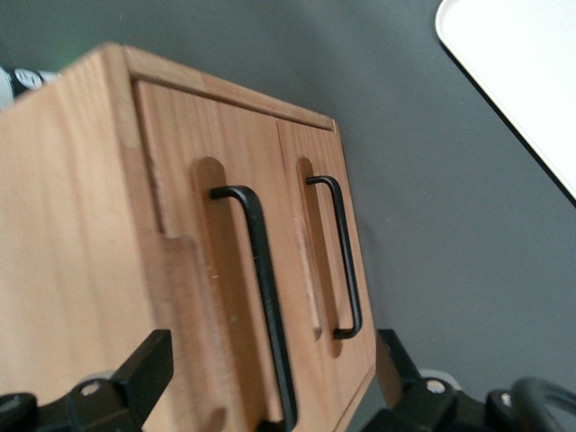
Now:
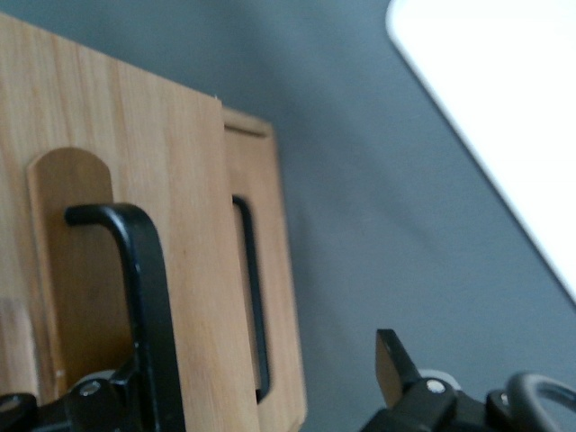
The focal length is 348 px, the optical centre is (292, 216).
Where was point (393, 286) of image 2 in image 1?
[452, 248]
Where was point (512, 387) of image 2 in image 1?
on the gripper
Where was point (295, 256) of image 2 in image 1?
[363, 228]
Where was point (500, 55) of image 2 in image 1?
[539, 44]
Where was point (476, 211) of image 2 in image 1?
[522, 178]
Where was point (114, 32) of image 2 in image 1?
[192, 51]
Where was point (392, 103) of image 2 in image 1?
[443, 92]
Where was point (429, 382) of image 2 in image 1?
on the gripper
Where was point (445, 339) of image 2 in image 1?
[500, 290]
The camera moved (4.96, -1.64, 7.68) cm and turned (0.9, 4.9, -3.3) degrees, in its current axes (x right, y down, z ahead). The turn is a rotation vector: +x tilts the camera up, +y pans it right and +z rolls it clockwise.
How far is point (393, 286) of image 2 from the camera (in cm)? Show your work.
Match in image 1: (452, 248)
Lens distortion: small
Corrected for the turn = (452, 248) rotated by (-0.9, -4.9, 3.3) degrees = (415, 260)
Shift in y = 260 - 286 = -26 px
Pixels from centre = 260 - 216 = 44 px
Depth = (focal length * move down - pixels from centre * move ahead) / shift = (348 * (-1.64) - 44 * 7.68) / (-26) = (-570.72 - 337.92) / (-26) = -908.64 / (-26) = 34.9 cm
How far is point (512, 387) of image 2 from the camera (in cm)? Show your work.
Match in image 1: it moves with the camera, so can't triangulate
Estimated depth: about 9.0 cm
